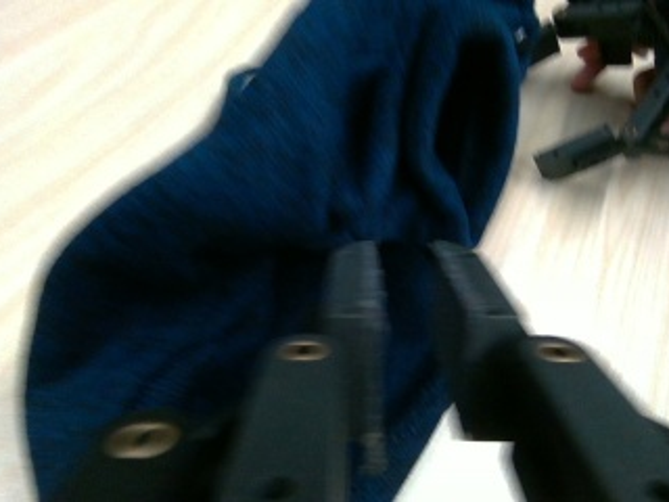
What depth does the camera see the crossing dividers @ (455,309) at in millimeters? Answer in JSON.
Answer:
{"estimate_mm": null}
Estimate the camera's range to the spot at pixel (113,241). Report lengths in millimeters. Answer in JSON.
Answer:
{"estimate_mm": 134}
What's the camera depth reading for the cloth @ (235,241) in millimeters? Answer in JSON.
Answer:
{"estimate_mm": 147}
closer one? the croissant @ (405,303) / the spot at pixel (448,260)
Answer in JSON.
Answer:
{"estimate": null}
